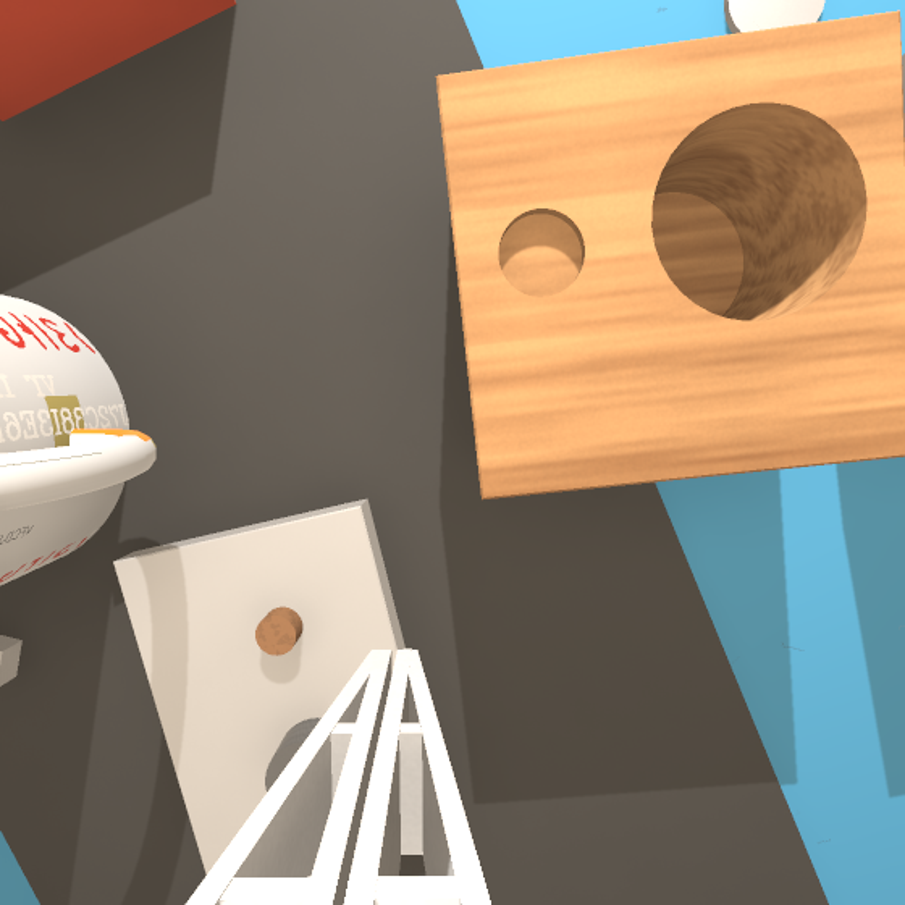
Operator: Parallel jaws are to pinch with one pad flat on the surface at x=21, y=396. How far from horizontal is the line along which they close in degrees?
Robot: 1°
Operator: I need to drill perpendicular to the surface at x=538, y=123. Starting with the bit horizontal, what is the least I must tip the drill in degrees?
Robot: 90°
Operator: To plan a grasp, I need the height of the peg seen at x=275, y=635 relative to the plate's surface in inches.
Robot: 0.3 in
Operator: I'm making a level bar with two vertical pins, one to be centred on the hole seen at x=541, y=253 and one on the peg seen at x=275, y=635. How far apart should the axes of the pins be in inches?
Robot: 4.7 in
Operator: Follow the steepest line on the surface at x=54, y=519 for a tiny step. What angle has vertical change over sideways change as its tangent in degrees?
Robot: 89°
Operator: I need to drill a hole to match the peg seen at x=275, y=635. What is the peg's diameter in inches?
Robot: 0.5 in
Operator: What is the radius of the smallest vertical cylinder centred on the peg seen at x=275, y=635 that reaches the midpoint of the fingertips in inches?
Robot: 1.8 in
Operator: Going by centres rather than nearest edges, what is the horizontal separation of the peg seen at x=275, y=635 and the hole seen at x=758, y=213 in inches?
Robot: 5.9 in
